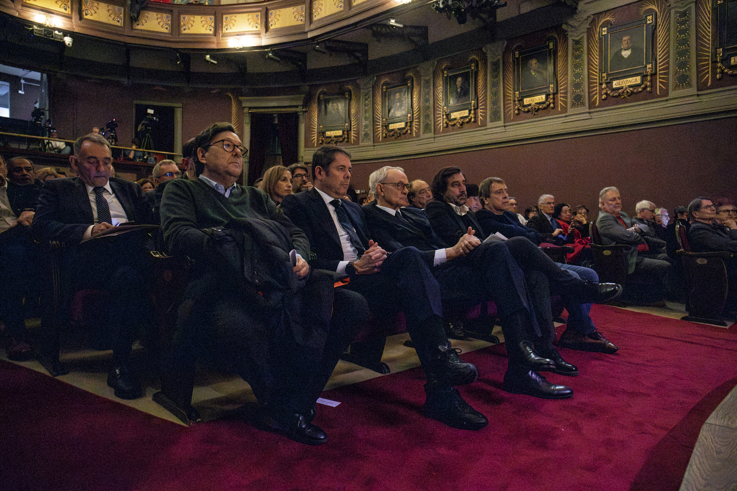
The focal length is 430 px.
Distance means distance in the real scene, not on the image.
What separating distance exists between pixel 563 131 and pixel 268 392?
590 centimetres

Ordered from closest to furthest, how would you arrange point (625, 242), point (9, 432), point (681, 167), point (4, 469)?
point (4, 469)
point (9, 432)
point (625, 242)
point (681, 167)

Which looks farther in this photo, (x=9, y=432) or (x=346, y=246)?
(x=346, y=246)

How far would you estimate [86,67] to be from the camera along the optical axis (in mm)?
8320

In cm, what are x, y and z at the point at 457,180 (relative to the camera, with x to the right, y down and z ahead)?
(54, -39, 263)

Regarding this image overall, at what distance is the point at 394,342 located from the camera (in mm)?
2889

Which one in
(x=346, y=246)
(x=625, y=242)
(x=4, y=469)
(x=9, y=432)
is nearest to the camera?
(x=4, y=469)

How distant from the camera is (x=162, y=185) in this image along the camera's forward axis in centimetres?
242

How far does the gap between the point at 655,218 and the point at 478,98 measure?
3159 mm

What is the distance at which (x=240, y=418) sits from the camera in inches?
63.6

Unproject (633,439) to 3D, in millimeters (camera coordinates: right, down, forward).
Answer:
(899, 659, 1468)

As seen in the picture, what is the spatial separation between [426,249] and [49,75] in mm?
9041

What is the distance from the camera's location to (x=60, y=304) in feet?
6.56

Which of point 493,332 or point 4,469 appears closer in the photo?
point 4,469

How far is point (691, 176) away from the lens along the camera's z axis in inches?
205

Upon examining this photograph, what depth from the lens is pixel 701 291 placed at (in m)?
3.53

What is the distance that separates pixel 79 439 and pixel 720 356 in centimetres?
321

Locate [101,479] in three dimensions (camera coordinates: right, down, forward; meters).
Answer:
(-0.72, 0.63, 1.17)

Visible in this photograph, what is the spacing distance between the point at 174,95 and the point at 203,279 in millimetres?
8857

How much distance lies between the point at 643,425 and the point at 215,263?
1641mm

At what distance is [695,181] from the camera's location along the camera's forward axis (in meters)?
5.18

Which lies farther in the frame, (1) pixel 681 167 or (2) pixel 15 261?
(1) pixel 681 167

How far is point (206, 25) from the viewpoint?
8281 mm
